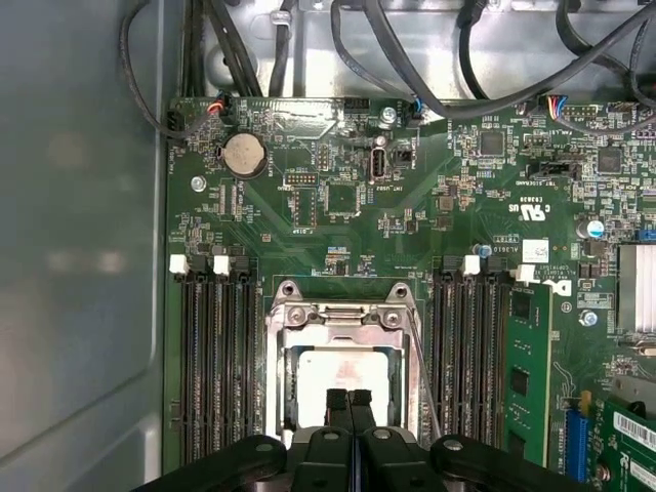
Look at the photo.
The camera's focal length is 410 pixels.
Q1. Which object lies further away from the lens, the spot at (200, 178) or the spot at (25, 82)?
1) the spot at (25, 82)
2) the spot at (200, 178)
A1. 2

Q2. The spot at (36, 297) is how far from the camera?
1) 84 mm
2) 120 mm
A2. 2

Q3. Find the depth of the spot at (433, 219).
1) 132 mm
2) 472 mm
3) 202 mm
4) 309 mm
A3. 3

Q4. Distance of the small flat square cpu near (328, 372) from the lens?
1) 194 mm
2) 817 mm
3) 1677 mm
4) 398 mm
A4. 1

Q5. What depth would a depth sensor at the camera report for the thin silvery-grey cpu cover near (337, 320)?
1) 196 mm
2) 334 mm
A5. 1

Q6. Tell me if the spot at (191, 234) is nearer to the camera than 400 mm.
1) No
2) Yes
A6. 2

